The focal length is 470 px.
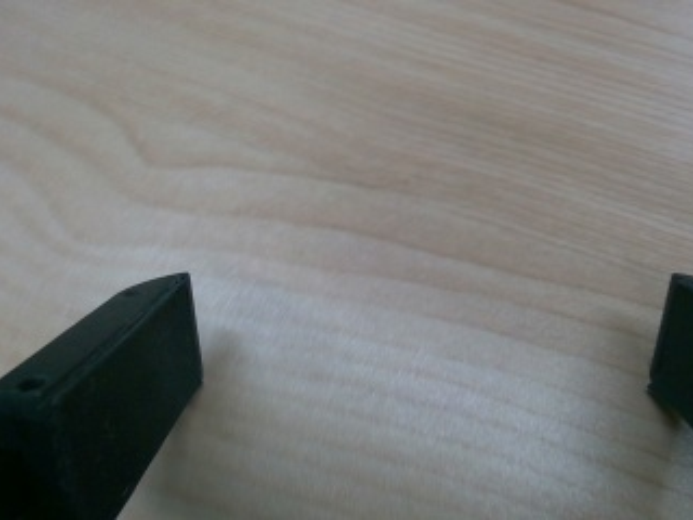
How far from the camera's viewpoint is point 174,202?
0.119 metres

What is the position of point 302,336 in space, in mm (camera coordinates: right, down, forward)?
(-9, 16, 101)

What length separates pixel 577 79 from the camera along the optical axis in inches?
5.08

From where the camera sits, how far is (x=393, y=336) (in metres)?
0.099

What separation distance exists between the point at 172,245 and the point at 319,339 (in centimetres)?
4.2

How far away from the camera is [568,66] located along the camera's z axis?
131mm

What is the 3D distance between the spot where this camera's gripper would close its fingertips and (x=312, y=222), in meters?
0.030

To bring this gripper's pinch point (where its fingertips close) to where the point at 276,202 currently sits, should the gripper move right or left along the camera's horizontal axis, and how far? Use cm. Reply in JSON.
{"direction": "left", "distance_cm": 3.5}

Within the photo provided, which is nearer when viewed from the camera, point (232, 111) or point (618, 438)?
point (618, 438)

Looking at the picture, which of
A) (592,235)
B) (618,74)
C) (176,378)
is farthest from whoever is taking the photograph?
(618,74)

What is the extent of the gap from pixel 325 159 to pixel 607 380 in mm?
83

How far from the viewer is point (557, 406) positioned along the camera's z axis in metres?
0.090

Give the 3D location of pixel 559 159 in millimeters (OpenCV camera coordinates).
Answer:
(55, -26, 117)

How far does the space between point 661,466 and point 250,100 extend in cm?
12.9

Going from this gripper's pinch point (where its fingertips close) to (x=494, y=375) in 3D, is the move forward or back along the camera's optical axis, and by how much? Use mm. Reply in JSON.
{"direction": "back", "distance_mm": 17}

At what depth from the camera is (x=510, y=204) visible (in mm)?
112

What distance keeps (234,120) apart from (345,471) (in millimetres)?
93

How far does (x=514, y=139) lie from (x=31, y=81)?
0.138 m

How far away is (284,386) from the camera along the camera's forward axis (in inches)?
3.80

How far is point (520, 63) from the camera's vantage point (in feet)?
0.436

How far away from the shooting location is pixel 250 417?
9.5 cm

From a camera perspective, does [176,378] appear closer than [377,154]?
Yes

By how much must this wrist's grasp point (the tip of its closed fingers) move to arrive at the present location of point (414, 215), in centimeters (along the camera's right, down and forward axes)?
(-0.2, -1.7, 0.1)

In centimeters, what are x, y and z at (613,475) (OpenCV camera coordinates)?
(5.0, 4.0, 8.4)

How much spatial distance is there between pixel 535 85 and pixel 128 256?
0.379ft

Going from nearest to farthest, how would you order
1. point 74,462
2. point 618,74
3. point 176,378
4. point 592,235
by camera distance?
1. point 74,462
2. point 176,378
3. point 592,235
4. point 618,74
